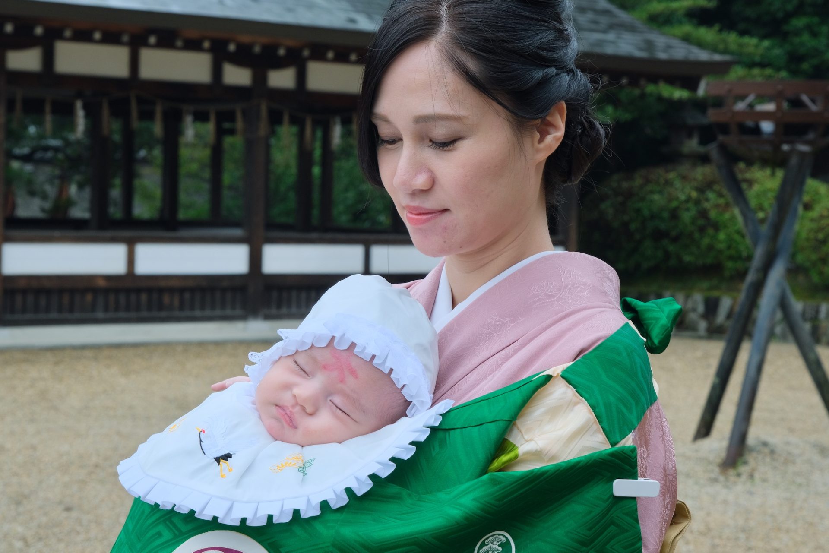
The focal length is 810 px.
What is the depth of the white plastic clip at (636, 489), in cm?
90.1
